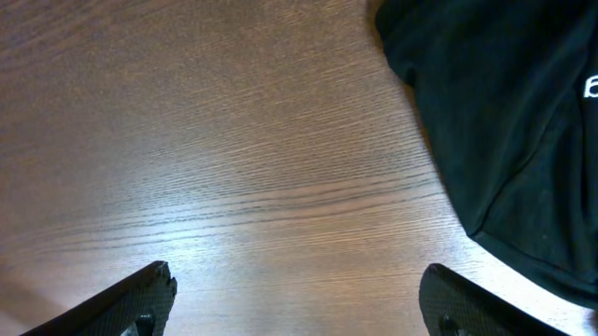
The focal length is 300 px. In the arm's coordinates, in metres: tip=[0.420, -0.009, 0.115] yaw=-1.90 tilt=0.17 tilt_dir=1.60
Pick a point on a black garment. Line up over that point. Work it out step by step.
Black garment: at (495, 57)
Where the gripper would land: (327, 134)
Gap right in the picture ≈ 0.083 m
Gap up in the picture ≈ 0.053 m
Picture right, in the arm's axes = (cos(yaw), sin(yaw)) = (cos(-1.90), sin(-1.90)) = (-0.323, -0.946)
Picture up, in the arm's axes = (-sin(yaw), cos(yaw)) = (0.946, -0.323)
Move = gap right · picture right + gap up · picture up = 0.083 · (-0.323, -0.946) + 0.053 · (0.946, -0.323) = (0.023, -0.096) m
Goal = tip + move = (0.420, -0.009) + (0.023, -0.096) = (0.443, -0.105) m
Length of the move = √(0.023² + (-0.096)²) = 0.099 m
Lined up already (within 0.02 m)? 0.099 ≥ 0.02, so no
